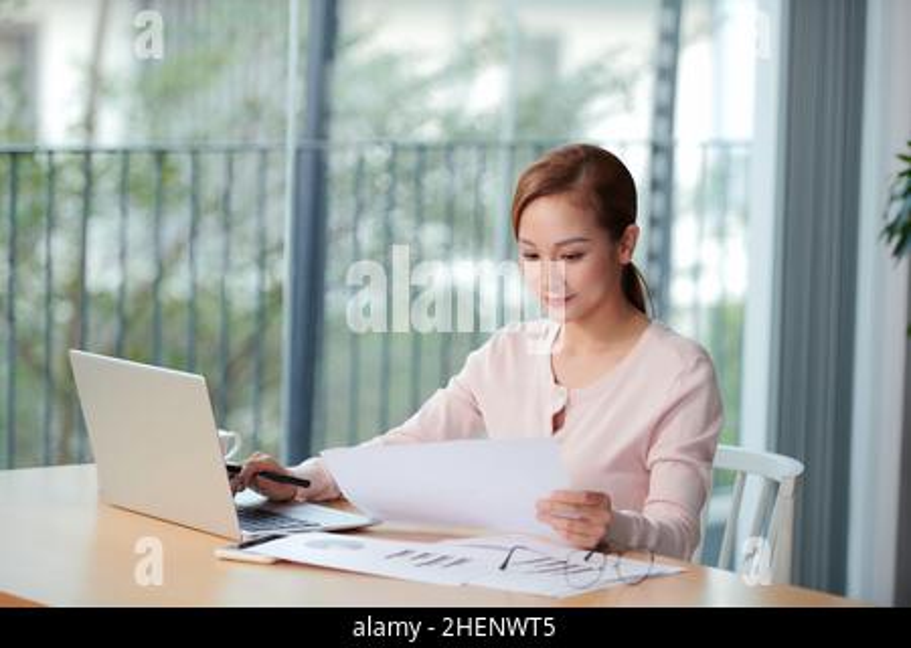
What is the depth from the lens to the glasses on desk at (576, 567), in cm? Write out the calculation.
Opposite edges: (500, 562), (649, 576)
Physical span across the line of sight: about 17.4 cm
Apparent span = sqrt((649 - 500)^2 + (576 - 562)^2) = 150 px
Focal length: about 3120 px
Depth = focal length * physical span / apparent span = 3120 * 17.4 / 150 = 361.9 cm
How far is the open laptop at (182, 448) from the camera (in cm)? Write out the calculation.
Opposite edges: (87, 437), (370, 520)
Physical span across the line of sight: about 36.0 cm
Apparent span = sqrt((370 - 87)^2 + (520 - 437)^2) = 295 px
Depth = focal length * physical span / apparent span = 3120 * 36.0 / 295 = 380.7 cm
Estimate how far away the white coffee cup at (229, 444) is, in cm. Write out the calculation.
Opposite edges: (220, 428), (229, 460)
Physical span across the line of sight: about 4.4 cm
Apparent span = sqrt((229 - 220)^2 + (460 - 428)^2) = 33 px
Depth = focal length * physical span / apparent span = 3120 * 4.4 / 33 = 416.0 cm
